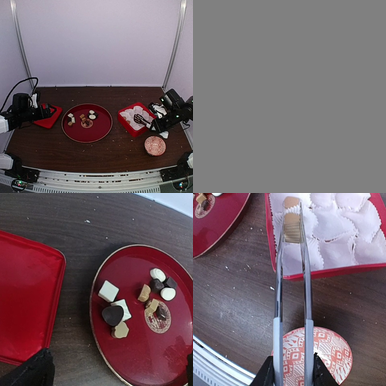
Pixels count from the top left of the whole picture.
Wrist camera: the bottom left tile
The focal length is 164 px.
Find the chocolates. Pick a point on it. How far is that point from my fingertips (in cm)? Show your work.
Where the fingertips would meet: pixel (120, 359), depth ≈ 9.3 cm
Chocolates: pixel (113, 315), depth ≈ 24.5 cm
Forward = object depth - fingertip depth = 24.5 - 9.3 = 15.2 cm
Right of the fingertips ≈ -1.0 cm
Down from the fingertips ≈ 0.8 cm
Straight-line distance = √(forward² + right² + down²) = √(15.2² + (-1.0)² + 0.8²) = 15.3 cm
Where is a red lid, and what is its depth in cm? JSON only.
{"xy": [3, 294], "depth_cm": 19.2}
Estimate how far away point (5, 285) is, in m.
0.199
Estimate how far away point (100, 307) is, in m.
0.261
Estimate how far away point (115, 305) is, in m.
0.264
